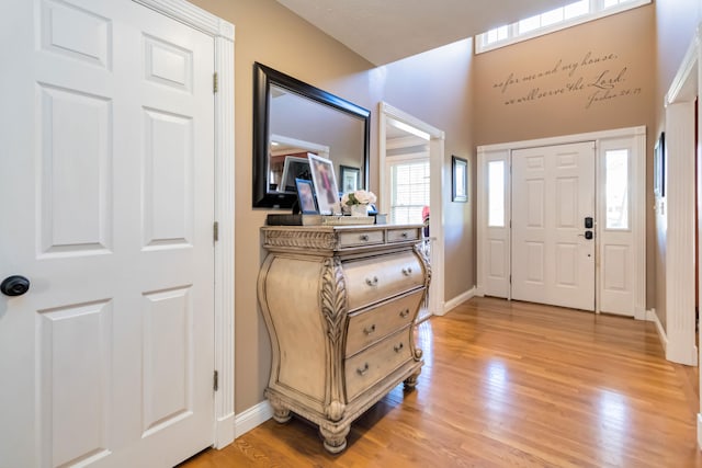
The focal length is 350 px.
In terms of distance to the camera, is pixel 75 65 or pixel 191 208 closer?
pixel 75 65

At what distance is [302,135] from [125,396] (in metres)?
1.60

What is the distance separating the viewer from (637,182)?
3.85m

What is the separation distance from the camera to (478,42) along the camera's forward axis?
4859 millimetres

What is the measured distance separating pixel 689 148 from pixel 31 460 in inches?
166

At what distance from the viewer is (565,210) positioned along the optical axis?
432 centimetres

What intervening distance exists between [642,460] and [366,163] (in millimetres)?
2315

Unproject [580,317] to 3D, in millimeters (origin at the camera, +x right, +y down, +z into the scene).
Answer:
(2625, 952, 3953)

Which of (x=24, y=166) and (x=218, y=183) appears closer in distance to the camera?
(x=24, y=166)

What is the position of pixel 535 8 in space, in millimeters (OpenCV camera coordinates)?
(1077, -1317, 2018)

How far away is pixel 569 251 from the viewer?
4.30 meters

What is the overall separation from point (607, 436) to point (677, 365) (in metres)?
1.48

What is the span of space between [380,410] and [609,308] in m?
3.51

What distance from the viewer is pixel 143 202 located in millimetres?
1443

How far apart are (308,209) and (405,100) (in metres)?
1.87

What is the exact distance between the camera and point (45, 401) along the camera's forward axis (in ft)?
3.95

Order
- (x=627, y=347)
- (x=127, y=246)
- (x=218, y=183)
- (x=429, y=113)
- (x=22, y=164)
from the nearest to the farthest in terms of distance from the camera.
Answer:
(x=22, y=164)
(x=127, y=246)
(x=218, y=183)
(x=627, y=347)
(x=429, y=113)

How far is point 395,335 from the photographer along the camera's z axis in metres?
2.09

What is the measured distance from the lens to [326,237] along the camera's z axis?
1.64 metres

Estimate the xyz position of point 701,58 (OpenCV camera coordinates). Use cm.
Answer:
(175, -88, 173)

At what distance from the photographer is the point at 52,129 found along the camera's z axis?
3.95 feet

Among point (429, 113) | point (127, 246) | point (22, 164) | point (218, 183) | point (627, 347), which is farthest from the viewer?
point (429, 113)

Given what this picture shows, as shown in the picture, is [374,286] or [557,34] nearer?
[374,286]
